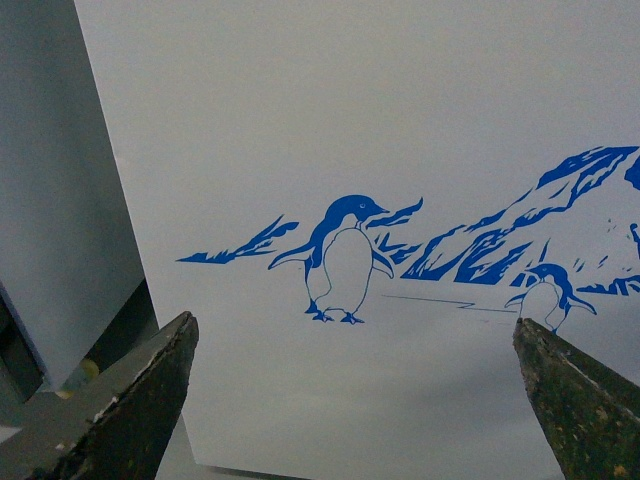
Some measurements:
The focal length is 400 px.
(1) Which one is closer up, the point at (348, 454) or the point at (321, 244)? Answer in a sentence.
Solution: Between the point at (321, 244) and the point at (348, 454), the nearer to the camera turns out to be the point at (321, 244).
(2) Which one is closer up, the point at (423, 62) or the point at (356, 323)? Answer in a sentence.
Solution: Between the point at (356, 323) and the point at (423, 62), the nearer to the camera turns out to be the point at (423, 62).
(3) Which one is closer up, the point at (240, 228) or the point at (269, 107)? Answer in a sentence.
Solution: Between the point at (269, 107) and the point at (240, 228), the nearer to the camera turns out to be the point at (269, 107).
(4) What's the distance to the point at (552, 130) from the camera position (centimetres)? No need to be exact. Answer in a sentence.
Solution: Looking through the camera, the point at (552, 130) is about 26 centimetres away.
(5) What's the spatial distance between the point at (356, 323) and the point at (269, 107) (centimetres)? No need to be exact. Answer in a sentence.
Solution: The 3D distance between the point at (356, 323) and the point at (269, 107) comes to 20 centimetres.
(6) need distance the point at (552, 130) to the point at (348, 454)
Measure in centimetres. No need to be exact. Answer in a sentence.
Solution: The vector from the point at (552, 130) to the point at (348, 454) has a length of 40 centimetres.
(7) I want to know how far the point at (240, 228) is from the point at (423, 62). Measure in centimetres. No need to be exact. Answer in a sentence.
Solution: Taking depth into account, the point at (240, 228) and the point at (423, 62) are 18 centimetres apart.
